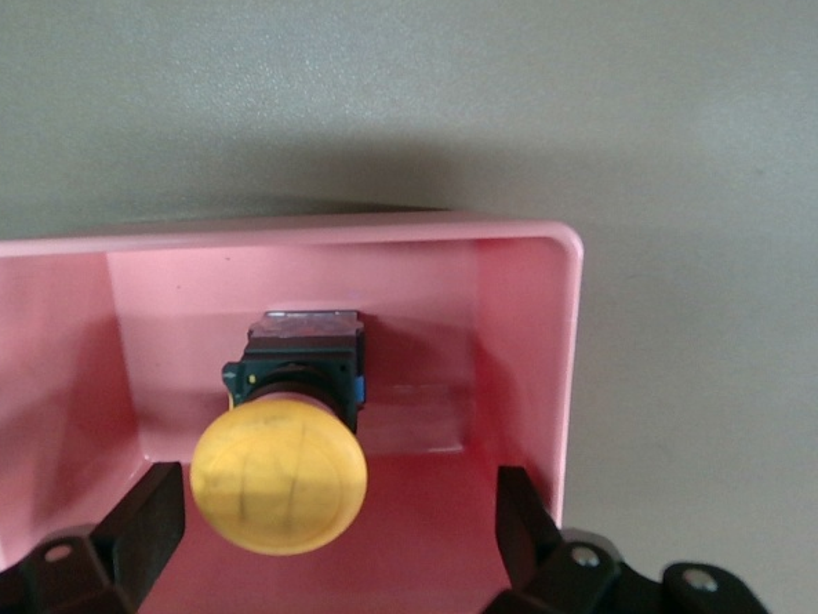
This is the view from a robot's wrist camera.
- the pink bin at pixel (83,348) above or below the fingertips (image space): above
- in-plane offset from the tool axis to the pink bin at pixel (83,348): 81 mm left; 40 mm up
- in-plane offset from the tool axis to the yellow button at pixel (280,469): 11 mm left; 27 mm up
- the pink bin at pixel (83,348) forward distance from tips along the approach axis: 6 mm
